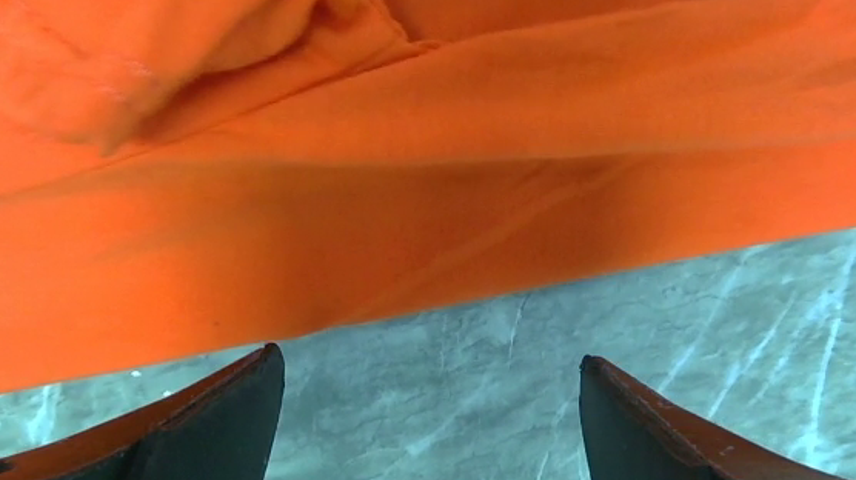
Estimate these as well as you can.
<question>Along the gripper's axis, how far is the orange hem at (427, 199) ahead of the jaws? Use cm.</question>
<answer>5 cm.</answer>
